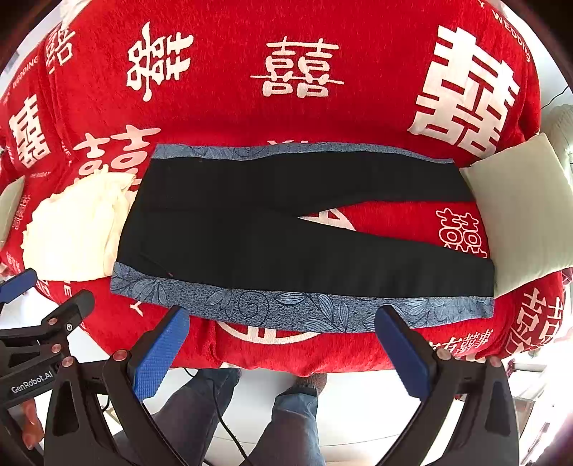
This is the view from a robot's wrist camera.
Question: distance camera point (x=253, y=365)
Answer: 385mm.

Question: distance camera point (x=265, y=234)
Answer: 374mm.

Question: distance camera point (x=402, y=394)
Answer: 697mm.

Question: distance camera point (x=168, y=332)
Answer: 94mm.

